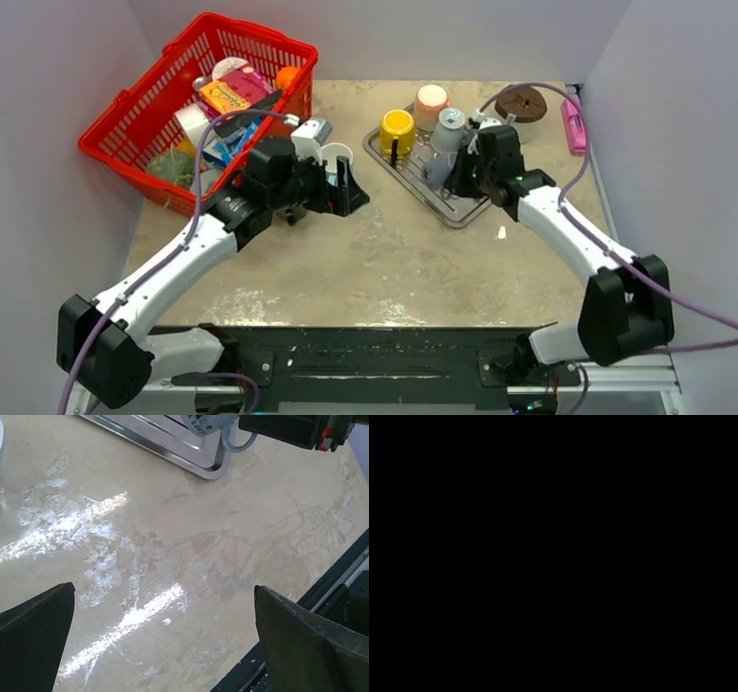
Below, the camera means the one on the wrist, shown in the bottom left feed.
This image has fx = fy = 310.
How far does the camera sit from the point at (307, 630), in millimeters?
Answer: 90 mm
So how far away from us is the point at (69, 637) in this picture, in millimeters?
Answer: 323 mm
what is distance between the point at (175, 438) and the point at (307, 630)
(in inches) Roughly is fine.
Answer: 15 in
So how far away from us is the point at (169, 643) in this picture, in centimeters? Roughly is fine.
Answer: 38 cm
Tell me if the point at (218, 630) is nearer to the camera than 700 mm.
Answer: Yep
